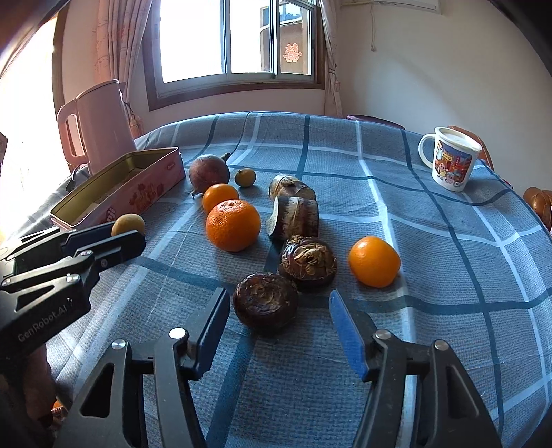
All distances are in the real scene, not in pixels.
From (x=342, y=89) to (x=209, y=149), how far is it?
7.936 feet

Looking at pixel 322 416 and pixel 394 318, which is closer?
pixel 322 416

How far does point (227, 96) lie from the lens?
1.189 m

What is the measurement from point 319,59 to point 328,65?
0.424 feet

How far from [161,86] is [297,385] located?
142.1cm

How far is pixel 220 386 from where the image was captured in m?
0.095

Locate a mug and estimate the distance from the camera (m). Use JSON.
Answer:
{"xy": [450, 158], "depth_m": 0.245}

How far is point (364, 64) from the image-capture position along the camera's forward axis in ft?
5.348

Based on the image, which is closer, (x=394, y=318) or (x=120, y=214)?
(x=394, y=318)

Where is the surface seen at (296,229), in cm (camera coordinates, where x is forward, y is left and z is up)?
(16.4, -1.4, 0.6)

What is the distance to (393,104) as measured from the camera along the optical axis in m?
1.724

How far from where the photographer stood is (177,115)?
101.0 centimetres

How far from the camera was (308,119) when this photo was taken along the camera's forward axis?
0.380 m

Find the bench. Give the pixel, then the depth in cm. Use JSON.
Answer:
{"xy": [431, 241], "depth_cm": 18.4}

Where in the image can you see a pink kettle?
(98, 136)

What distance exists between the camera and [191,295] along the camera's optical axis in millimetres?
143

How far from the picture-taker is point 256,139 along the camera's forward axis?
387 mm

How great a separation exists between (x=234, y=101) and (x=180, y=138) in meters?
1.104

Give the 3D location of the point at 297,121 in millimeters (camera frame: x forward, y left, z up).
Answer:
(383, -38, 236)

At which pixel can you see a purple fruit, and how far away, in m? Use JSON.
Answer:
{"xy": [209, 170], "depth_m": 0.221}

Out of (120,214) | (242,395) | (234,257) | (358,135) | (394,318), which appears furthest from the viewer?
(358,135)
